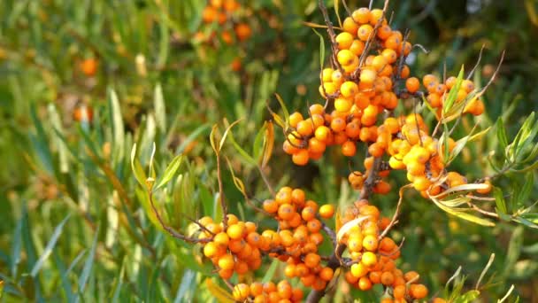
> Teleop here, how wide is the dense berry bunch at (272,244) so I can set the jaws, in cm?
5.6cm
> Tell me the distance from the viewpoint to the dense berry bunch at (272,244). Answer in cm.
47.2cm
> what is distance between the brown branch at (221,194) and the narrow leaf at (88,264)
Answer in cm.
11.9cm
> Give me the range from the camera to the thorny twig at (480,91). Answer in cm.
47.1cm
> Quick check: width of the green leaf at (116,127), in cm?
0.6cm
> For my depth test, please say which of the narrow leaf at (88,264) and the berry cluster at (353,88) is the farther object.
the narrow leaf
